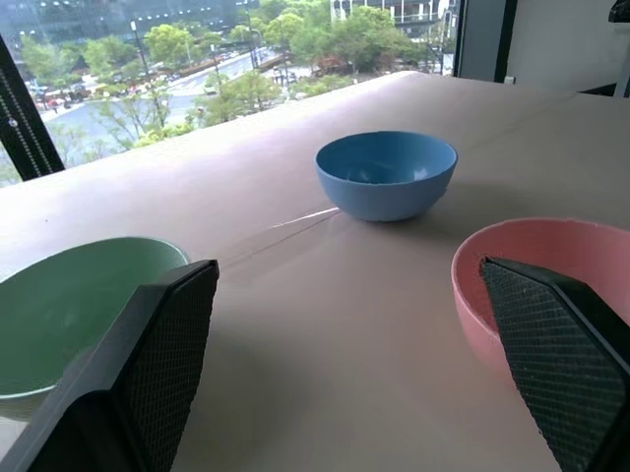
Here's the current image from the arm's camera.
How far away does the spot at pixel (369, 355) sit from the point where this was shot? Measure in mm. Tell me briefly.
About 239mm from the camera.

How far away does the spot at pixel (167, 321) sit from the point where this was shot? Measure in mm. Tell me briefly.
About 72mm from the camera.

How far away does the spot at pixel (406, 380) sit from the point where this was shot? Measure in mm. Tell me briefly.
About 222mm from the camera.

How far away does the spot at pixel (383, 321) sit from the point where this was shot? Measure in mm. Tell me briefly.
About 262mm from the camera.

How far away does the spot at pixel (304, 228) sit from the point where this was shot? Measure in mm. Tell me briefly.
About 369mm from the camera.

